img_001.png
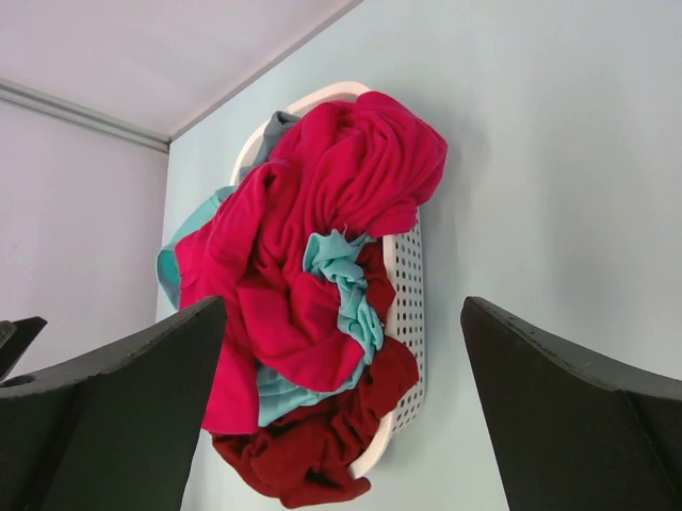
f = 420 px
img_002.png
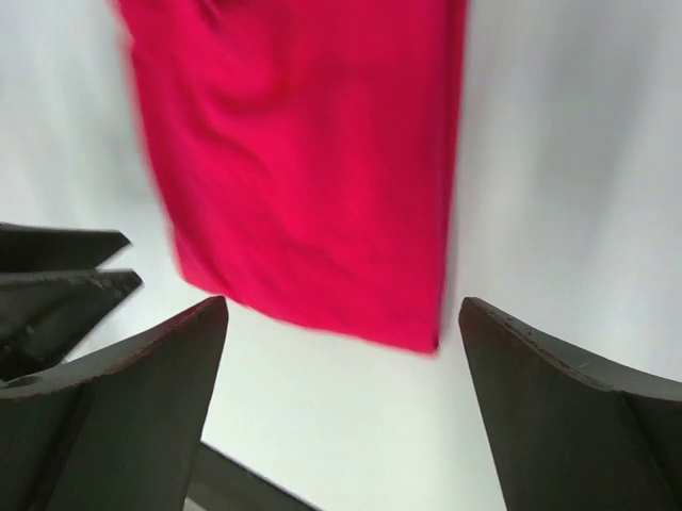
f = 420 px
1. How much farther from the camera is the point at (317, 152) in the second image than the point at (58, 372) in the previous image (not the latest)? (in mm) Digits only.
133
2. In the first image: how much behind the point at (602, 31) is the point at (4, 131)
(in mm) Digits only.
406
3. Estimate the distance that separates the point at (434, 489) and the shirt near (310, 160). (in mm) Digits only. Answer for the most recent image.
243
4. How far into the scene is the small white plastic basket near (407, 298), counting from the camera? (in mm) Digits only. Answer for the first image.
349
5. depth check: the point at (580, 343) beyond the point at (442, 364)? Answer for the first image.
Nope.
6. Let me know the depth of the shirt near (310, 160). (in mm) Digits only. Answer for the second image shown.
218
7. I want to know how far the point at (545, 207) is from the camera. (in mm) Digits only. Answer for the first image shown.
331
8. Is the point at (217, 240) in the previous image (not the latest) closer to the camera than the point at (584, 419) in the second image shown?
Nope.
